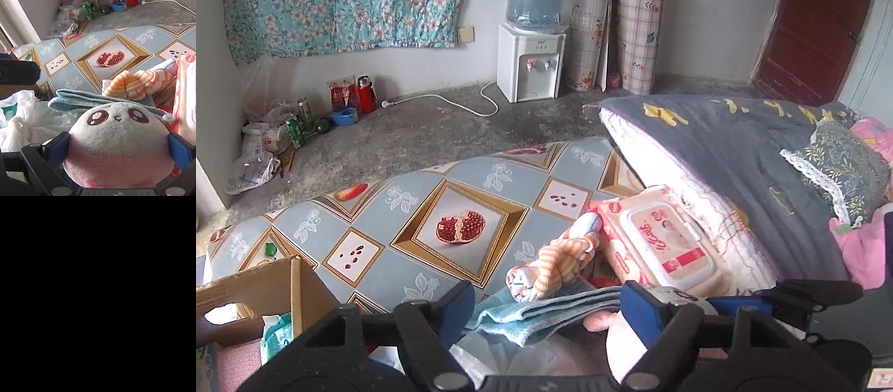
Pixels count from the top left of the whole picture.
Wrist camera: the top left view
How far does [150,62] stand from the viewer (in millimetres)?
371

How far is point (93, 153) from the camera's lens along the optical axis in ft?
0.36

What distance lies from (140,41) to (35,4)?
4.746ft

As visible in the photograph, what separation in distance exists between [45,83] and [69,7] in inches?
58.18

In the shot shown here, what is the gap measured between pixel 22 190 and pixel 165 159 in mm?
84

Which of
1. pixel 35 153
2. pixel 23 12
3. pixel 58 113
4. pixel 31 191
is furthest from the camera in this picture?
pixel 23 12

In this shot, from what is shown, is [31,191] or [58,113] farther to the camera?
[58,113]

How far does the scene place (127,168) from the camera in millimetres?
105

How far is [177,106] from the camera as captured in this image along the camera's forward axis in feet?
0.77

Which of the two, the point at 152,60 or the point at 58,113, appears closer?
the point at 58,113

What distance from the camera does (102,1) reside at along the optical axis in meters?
1.74

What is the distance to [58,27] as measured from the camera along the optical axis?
1.68 metres

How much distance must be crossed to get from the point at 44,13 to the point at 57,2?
0.741 feet

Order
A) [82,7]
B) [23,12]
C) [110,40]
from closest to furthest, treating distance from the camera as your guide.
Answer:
[110,40], [23,12], [82,7]

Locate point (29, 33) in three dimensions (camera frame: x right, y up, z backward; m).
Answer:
(-0.622, 0.565, -1.611)

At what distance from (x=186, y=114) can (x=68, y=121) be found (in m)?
0.15

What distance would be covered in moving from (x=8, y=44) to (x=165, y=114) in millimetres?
1811

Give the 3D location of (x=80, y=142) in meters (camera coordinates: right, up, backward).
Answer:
(-0.011, -0.027, -0.116)

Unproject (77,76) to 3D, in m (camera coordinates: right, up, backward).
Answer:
(-0.045, 0.047, -0.427)

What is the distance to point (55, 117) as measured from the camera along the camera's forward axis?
256 mm

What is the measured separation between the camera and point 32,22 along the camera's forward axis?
1.53 metres

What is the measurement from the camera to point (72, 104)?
0.25 meters

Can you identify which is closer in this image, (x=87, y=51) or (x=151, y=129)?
(x=151, y=129)
